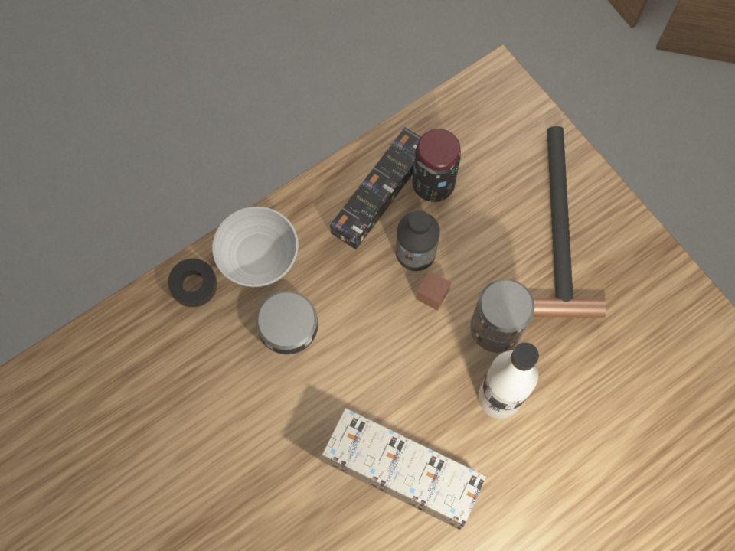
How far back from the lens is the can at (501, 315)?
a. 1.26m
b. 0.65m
a. 1.26m
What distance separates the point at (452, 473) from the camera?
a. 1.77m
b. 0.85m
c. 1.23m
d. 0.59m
c. 1.23m
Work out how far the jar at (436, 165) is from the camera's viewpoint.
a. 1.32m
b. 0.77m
a. 1.32m
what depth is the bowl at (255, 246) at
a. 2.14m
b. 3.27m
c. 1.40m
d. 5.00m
c. 1.40m
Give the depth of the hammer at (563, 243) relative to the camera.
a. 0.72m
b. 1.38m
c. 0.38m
b. 1.38m
